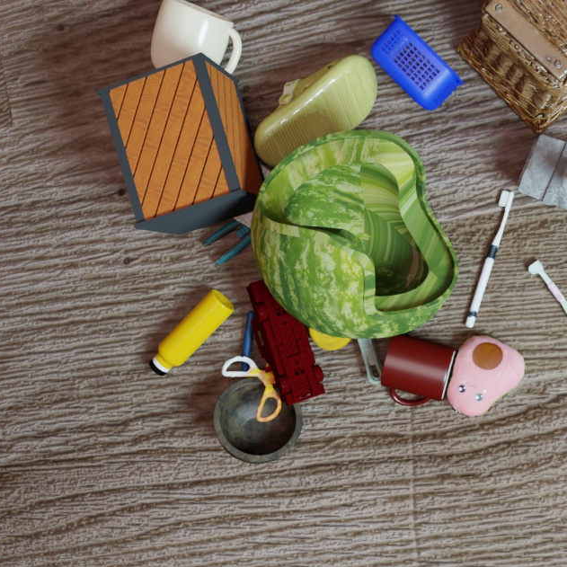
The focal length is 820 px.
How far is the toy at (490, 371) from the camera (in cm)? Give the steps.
Opposite edges: (480, 335), (480, 415)
Real size across the line of sight: about 10.5 cm
Apparent size = 415 - 335 = 80 px
Distance = focal length * real size / apparent size = 820 * 10.5 / 80 = 107.6 cm
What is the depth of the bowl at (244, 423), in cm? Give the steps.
Opposite edges: (217, 400), (293, 445)
Real size across the line of sight: about 12.2 cm
Apparent size = sqrt((293 - 217)^2 + (445 - 400)^2) = 88 px
Distance = focal length * real size / apparent size = 820 * 12.2 / 88 = 113.7 cm
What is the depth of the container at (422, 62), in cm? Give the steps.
Opposite edges: (382, 32), (447, 98)
Real size across the line of sight: about 11.7 cm
Apparent size = sqrt((447 - 382)^2 + (98 - 32)^2) = 93 px
Distance = focal length * real size / apparent size = 820 * 11.7 / 93 = 103.2 cm
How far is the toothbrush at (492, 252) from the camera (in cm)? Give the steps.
Opposite edges: (508, 190), (471, 327)
Real size across the line of sight: about 18.8 cm
Apparent size = sqrt((508 - 471)^2 + (327 - 190)^2) = 142 px
Distance = focal length * real size / apparent size = 820 * 18.8 / 142 = 108.6 cm
